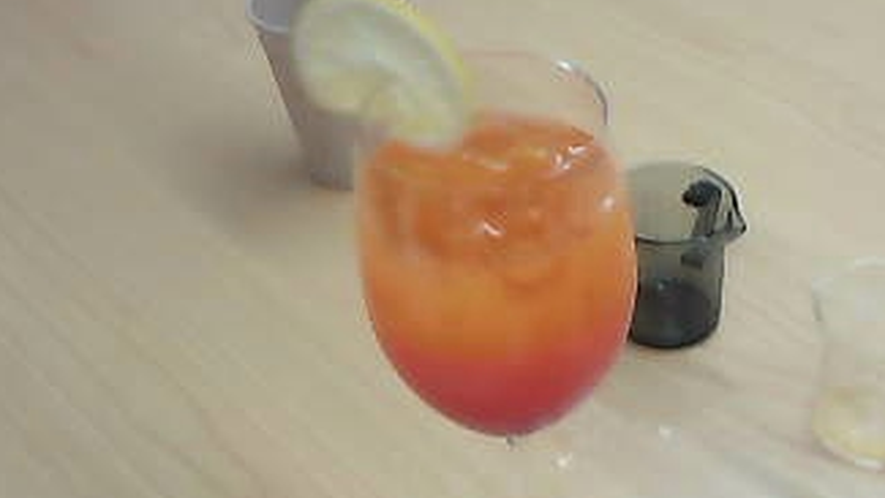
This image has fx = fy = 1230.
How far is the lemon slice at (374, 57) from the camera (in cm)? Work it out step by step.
Physical span ≈ 4.8 cm
Endpoints: (294, 25), (468, 95)
Apparent span = √((468 − 294)² + (95 − 25)²) = 188 px
Distance from the camera = focal length × physical span ÷ apparent span = 1230 × 4.8 ÷ 188 = 31.4 cm
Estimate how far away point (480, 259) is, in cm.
30.3
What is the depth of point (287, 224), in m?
0.619
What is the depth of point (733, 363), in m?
0.535
